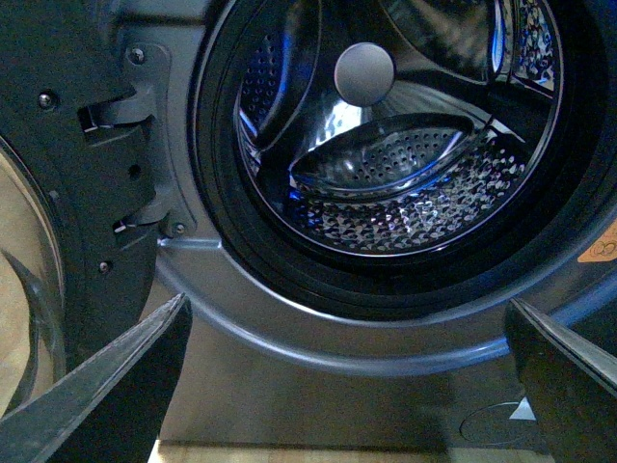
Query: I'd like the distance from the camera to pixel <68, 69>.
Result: 22.4 cm
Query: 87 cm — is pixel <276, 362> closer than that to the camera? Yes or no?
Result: yes
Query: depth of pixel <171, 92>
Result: 29.3 cm
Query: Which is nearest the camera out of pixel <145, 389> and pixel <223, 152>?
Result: pixel <145, 389>
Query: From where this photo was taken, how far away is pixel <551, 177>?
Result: 39.0 cm
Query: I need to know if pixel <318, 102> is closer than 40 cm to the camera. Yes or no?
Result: no
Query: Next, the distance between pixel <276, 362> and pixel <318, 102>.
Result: 51.3 cm
